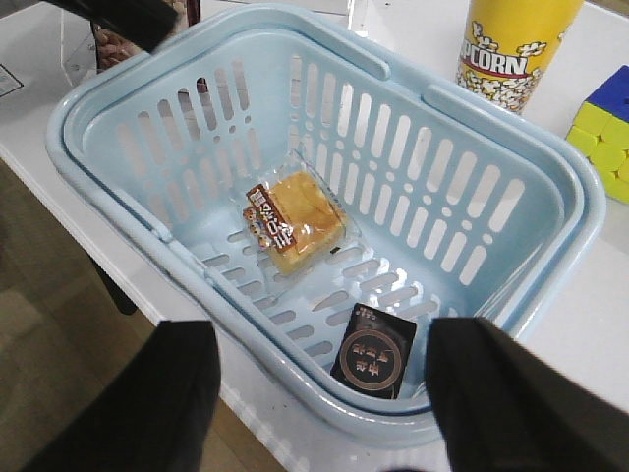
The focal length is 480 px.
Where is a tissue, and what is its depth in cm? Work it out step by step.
Position in the image: (373, 350)
Endpoints: (341, 341), (406, 364)
Apparent span = √((406 - 341)² + (364 - 341)²) = 69 px
Actual span ≈ 5.3 cm
Depth = focal length × actual span / apparent span = 480 × 5.3 / 69 = 36.9 cm
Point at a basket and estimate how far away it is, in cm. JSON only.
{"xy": [99, 188], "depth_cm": 28.3}
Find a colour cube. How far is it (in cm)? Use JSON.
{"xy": [601, 129], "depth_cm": 47.9}
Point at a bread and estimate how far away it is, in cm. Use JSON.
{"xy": [296, 221], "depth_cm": 42.5}
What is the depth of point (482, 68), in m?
0.531
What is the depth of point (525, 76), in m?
0.524
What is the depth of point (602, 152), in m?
0.493
